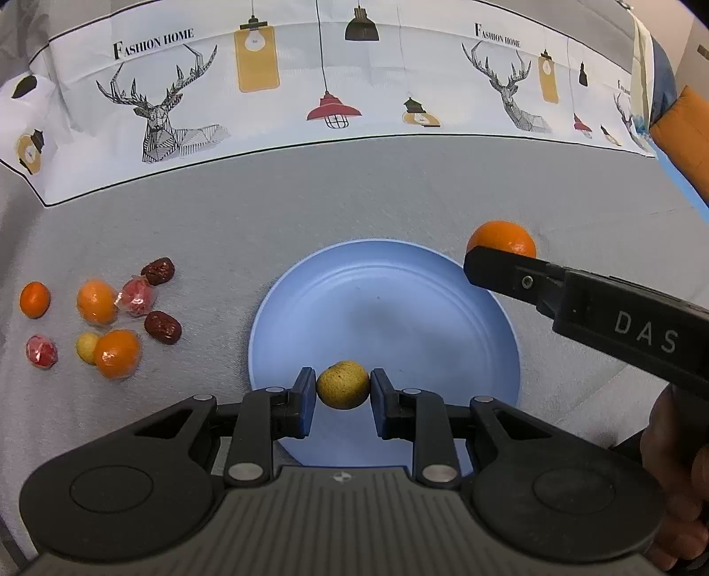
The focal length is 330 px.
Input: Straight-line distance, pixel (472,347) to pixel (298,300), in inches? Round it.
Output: approximately 6 in
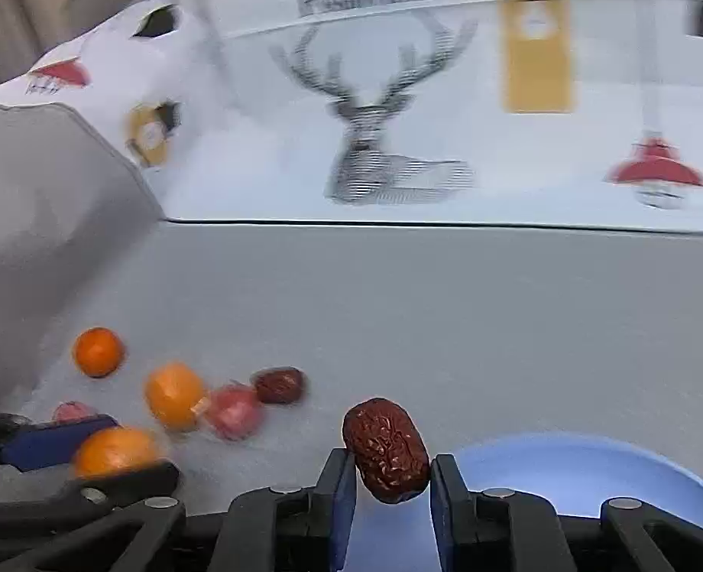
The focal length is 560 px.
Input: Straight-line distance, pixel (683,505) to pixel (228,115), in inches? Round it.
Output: approximately 21 in
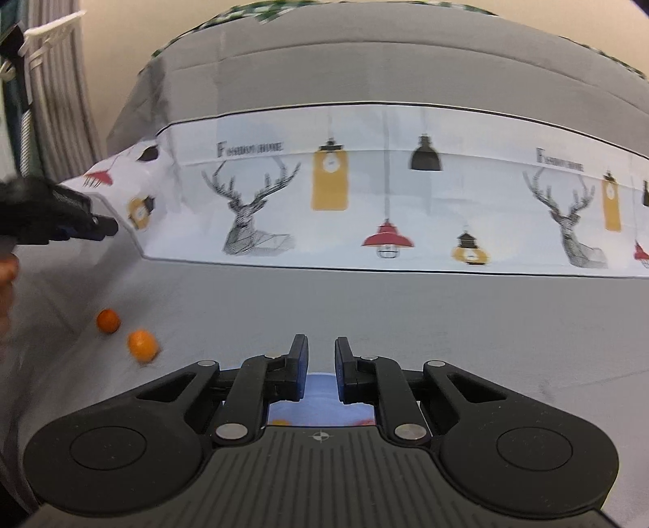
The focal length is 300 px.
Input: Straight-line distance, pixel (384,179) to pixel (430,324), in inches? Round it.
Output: approximately 11 in
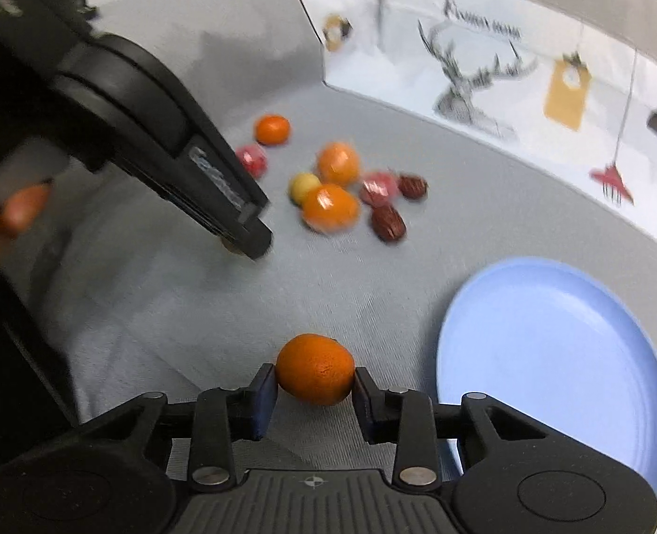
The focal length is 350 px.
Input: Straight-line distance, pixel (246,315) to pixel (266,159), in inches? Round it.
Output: approximately 6 in
